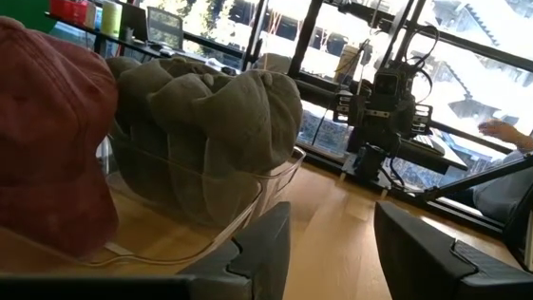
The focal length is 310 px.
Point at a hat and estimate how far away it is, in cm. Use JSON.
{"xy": [58, 85], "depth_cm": 25.7}
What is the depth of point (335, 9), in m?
1.301
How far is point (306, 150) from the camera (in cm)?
83.3
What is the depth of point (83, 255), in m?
0.294
